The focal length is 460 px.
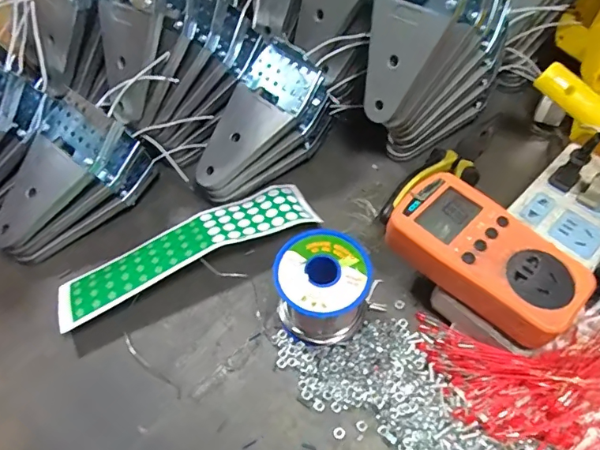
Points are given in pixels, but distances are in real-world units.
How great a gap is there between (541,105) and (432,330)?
27.1cm

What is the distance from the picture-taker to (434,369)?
327mm

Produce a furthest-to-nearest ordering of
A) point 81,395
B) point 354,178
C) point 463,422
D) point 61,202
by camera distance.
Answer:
1. point 354,178
2. point 61,202
3. point 81,395
4. point 463,422

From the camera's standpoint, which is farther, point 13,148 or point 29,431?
point 13,148

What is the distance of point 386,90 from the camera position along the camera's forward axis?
38.0cm

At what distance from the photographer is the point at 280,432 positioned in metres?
0.312

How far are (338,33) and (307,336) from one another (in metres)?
0.258

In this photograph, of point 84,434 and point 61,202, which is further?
point 61,202

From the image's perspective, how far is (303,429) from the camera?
31.3 cm

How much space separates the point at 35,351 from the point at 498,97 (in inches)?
19.91

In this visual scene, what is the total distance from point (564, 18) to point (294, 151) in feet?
0.959

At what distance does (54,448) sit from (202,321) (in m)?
0.129

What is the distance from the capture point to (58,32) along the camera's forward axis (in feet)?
1.282

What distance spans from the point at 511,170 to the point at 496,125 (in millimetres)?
63

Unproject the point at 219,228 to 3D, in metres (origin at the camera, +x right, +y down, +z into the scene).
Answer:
(-0.067, 0.003, 0.386)

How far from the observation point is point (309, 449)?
0.307m

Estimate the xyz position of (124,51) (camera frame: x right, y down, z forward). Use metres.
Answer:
(-0.141, -0.139, 0.370)

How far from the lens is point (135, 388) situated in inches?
13.26

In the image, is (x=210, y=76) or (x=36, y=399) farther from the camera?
(x=210, y=76)

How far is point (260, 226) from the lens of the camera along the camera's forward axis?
387mm

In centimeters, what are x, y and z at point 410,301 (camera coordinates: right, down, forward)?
(8.7, 6.1, 36.3)

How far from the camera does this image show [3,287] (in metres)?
0.392

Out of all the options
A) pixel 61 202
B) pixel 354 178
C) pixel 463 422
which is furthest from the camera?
pixel 354 178
